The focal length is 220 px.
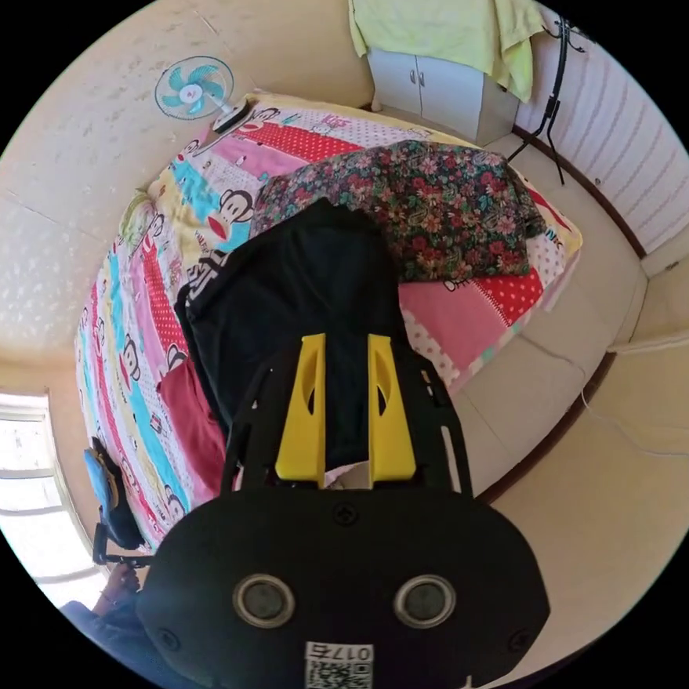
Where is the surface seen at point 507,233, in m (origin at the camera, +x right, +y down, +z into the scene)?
(0.238, -0.163, 0.245)

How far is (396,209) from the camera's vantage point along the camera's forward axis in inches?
12.08

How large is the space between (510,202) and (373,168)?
23.4 cm

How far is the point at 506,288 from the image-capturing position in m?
0.266

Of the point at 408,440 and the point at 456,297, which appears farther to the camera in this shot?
the point at 456,297

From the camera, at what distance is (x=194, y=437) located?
1.218 ft

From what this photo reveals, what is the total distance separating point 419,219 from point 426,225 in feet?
0.049

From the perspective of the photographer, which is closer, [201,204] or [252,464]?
[252,464]

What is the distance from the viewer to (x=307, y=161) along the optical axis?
1.355 feet

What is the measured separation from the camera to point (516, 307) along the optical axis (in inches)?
10.38

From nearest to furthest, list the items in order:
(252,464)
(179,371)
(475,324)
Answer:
(252,464)
(475,324)
(179,371)

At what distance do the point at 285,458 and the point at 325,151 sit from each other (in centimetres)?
59.5

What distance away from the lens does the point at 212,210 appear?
0.493 meters

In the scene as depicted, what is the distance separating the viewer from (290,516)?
0.141 ft

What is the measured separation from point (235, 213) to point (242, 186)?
0.310ft

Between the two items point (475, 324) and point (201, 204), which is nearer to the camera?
point (475, 324)

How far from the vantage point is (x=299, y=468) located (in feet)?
0.198

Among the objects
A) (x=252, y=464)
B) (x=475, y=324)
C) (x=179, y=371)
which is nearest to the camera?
(x=252, y=464)

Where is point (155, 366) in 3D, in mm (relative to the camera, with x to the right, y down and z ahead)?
(-543, 62, 494)

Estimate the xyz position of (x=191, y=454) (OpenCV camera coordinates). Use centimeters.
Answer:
(-32.1, 22.9, 36.3)

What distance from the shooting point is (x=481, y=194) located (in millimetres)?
261

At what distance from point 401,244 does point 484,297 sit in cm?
14.4

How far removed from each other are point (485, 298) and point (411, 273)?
0.115m
